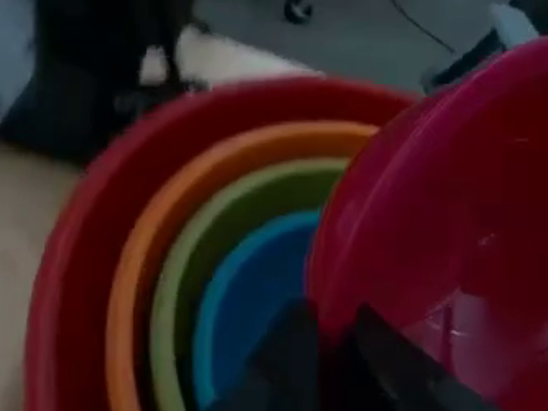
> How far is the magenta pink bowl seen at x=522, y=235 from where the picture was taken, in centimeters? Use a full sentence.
Measured from the camera, the magenta pink bowl seen at x=522, y=235 is 14.9 cm away.
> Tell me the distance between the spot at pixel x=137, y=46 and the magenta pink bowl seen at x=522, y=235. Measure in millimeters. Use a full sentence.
A string stretched from the spot at pixel x=137, y=46 to the magenta pink bowl seen at x=522, y=235 would measure 201 mm.
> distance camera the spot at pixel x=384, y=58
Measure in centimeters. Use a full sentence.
The spot at pixel x=384, y=58 has a depth from the camera of 202.3 cm.
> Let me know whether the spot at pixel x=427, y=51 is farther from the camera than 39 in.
Yes.
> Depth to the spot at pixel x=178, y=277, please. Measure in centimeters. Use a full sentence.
In camera coordinates, the spot at pixel x=178, y=277 has a depth of 17.0 cm.
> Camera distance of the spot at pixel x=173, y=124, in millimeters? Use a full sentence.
The camera sees the spot at pixel x=173, y=124 at a depth of 190 mm.
